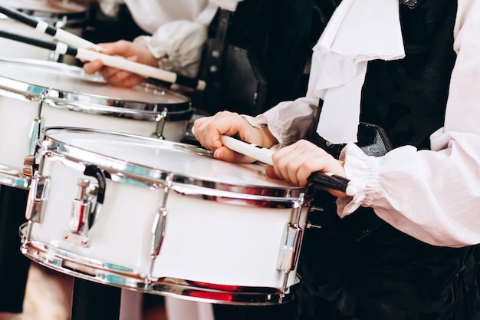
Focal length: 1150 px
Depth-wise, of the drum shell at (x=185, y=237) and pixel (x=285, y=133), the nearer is the drum shell at (x=185, y=237).
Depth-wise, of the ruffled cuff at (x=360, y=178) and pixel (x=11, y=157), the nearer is the ruffled cuff at (x=360, y=178).
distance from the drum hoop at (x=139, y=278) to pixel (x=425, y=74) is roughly 0.51m
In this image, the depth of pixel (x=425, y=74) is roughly 1.68m.
